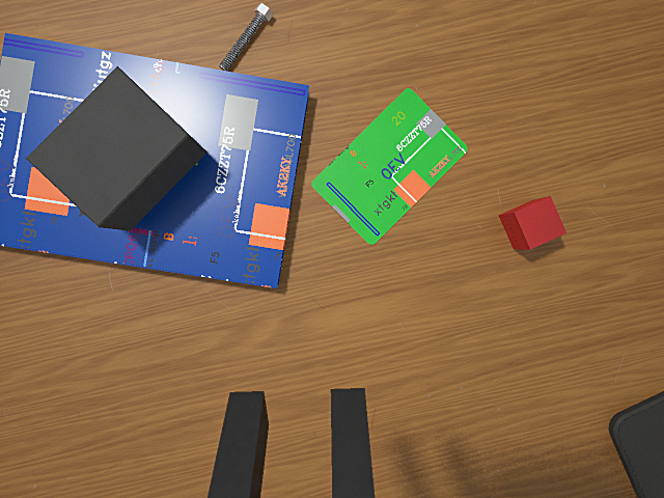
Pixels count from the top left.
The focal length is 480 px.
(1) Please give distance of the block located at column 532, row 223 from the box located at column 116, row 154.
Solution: I get 22.6 centimetres.
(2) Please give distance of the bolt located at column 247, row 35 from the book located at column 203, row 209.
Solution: I get 10.7 centimetres.
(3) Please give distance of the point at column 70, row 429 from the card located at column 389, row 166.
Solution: I get 24.9 centimetres.
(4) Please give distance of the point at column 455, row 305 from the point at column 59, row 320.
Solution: I get 24.0 centimetres.
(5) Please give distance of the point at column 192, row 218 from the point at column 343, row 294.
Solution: I get 10.0 centimetres.
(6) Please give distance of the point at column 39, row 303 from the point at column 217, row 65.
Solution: I get 17.8 centimetres.
